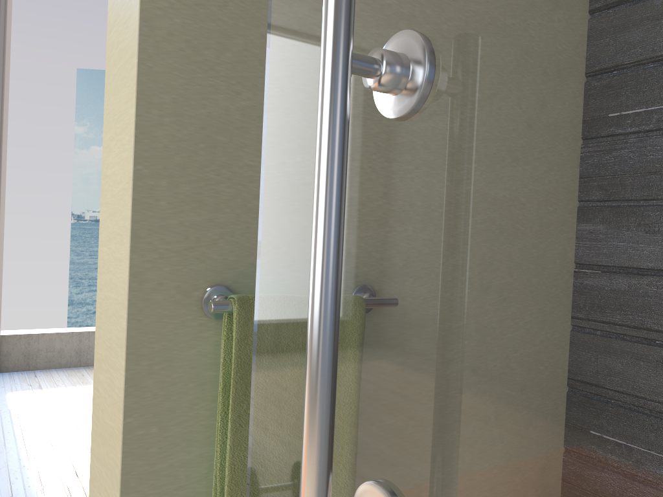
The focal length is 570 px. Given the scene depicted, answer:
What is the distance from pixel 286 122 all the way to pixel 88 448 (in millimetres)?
2717

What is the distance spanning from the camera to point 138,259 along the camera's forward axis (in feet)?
2.32

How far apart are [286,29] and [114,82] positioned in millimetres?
477

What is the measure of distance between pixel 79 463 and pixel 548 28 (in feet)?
9.10

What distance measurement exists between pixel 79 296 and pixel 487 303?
3561 centimetres

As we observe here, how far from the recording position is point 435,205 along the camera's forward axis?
0.28 meters

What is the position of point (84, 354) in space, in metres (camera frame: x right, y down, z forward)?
(-1.81, 0.78, 4.21)

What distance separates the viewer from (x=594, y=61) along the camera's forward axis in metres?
0.21

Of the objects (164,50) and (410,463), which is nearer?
(410,463)

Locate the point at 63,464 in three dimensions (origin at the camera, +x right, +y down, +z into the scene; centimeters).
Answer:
(-116, 94, 249)

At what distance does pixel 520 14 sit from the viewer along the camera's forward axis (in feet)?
0.79

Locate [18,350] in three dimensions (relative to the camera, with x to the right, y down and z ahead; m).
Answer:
(-2.17, 0.71, 3.97)

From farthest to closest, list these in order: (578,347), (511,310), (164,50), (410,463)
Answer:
(164,50) > (410,463) > (511,310) > (578,347)

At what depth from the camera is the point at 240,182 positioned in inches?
30.5

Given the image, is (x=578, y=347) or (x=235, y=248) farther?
(x=235, y=248)

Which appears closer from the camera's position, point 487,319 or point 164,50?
point 487,319

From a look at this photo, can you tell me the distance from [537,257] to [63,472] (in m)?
2.66

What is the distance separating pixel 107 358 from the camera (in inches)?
31.2

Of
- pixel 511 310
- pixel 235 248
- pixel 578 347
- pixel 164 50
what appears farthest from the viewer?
pixel 235 248

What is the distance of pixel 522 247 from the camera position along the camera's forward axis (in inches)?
9.3

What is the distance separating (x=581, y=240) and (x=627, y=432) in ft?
0.22

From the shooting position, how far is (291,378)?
399mm

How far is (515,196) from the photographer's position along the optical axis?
24 cm
